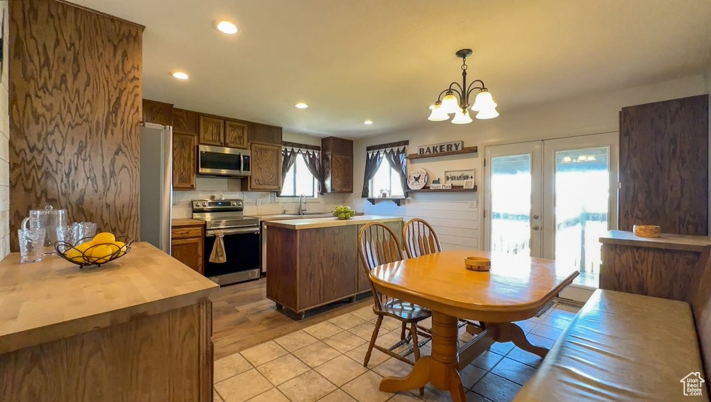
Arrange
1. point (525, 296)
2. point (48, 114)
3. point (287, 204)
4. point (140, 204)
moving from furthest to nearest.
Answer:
point (287, 204)
point (140, 204)
point (48, 114)
point (525, 296)

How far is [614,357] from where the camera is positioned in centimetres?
132

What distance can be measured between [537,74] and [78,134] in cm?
348

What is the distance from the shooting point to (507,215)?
3.96 m

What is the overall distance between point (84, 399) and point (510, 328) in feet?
7.58

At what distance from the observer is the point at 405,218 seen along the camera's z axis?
508 centimetres

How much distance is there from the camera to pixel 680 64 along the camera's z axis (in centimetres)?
251

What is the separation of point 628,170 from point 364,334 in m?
2.78

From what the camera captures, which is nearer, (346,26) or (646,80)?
(346,26)

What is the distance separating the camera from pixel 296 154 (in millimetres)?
5492

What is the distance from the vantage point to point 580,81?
286cm

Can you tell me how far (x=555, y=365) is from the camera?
128 centimetres

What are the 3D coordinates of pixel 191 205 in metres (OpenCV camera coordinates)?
(-2.41, 0.07, 4.39)

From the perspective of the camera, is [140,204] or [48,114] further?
[140,204]

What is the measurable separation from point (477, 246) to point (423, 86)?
7.80 feet

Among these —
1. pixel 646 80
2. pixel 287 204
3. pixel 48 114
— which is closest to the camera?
pixel 48 114

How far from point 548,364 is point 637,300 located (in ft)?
4.31

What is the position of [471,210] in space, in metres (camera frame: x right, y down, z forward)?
(1.66, 0.13, 4.29)

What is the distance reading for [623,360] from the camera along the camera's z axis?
1299 mm

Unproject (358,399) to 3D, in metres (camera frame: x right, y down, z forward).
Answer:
(0.02, 1.18, 1.78)

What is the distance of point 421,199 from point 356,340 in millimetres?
2903

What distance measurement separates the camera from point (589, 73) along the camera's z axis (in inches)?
106

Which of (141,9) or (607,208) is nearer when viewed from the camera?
(141,9)
